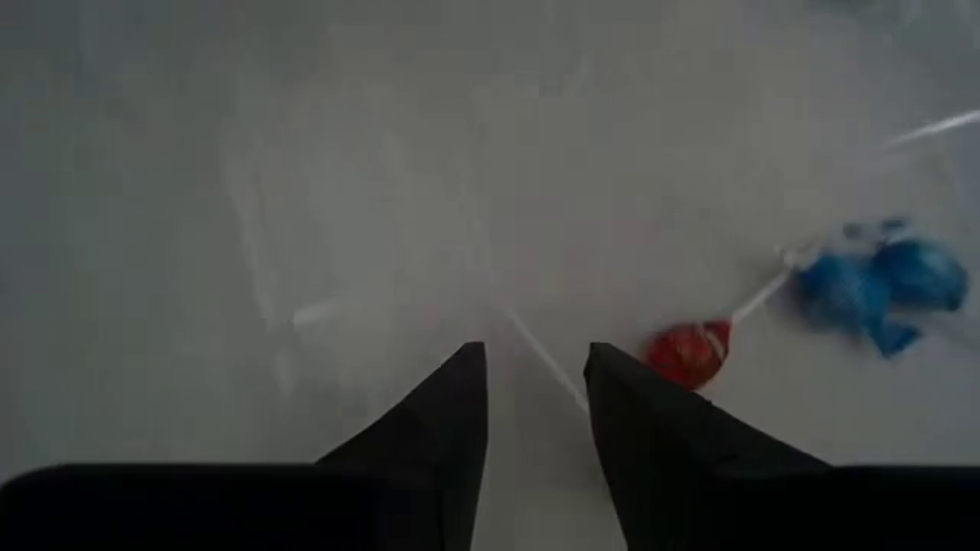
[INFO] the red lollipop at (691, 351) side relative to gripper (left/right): right
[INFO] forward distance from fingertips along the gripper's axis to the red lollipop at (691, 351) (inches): 1
